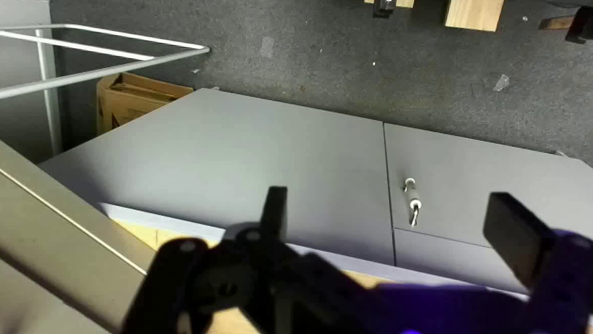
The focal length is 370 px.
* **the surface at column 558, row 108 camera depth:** 121.5 cm
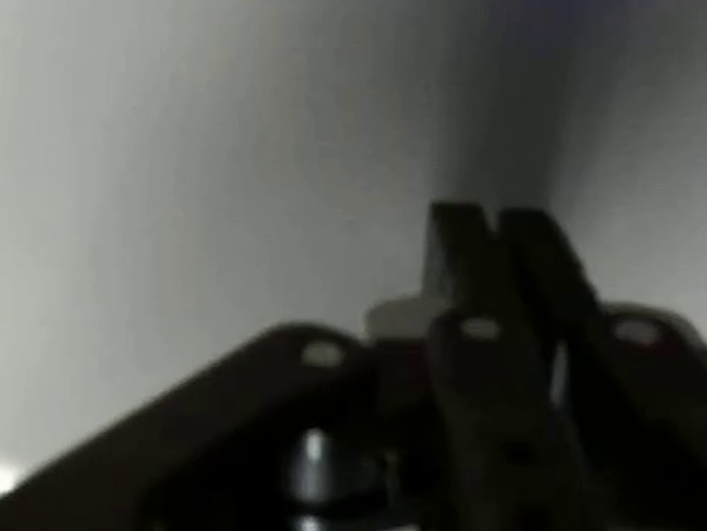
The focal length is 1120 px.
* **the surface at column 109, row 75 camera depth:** 18.4 cm
